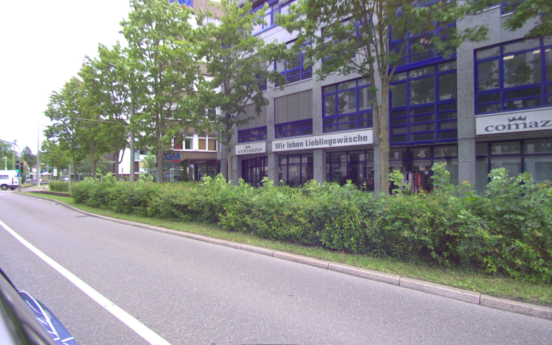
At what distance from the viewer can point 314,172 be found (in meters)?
20.4

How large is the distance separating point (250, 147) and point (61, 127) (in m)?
28.0

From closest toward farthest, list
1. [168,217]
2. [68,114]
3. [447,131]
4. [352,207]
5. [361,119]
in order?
[352,207], [168,217], [447,131], [361,119], [68,114]

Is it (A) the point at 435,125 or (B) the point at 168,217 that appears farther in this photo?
(A) the point at 435,125

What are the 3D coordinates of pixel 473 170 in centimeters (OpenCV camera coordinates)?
(861, -5, 1220)

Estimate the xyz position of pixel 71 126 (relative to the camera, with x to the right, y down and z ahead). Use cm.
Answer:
(-2356, -521, 3378)

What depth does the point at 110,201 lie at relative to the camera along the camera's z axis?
42.1 feet

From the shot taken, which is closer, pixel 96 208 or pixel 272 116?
pixel 96 208

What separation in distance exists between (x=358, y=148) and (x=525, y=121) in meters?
7.82

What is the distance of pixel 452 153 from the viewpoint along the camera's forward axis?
15.3 m

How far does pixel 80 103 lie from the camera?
2965cm

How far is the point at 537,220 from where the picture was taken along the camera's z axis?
3775mm

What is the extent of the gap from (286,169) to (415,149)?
41.2ft

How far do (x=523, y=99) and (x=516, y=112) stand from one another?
1.97 feet

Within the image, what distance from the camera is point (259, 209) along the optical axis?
22.4 feet

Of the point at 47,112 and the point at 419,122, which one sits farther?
the point at 47,112

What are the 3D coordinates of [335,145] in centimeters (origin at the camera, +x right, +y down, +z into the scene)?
(364, -141, 1627)

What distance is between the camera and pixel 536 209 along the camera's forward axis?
3904mm

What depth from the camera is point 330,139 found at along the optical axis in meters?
16.4

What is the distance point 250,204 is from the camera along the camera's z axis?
7.09 m

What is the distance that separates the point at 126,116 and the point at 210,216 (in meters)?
22.6

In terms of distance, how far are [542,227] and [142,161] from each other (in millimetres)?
65524

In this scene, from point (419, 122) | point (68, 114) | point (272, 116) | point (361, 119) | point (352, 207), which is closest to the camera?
point (352, 207)
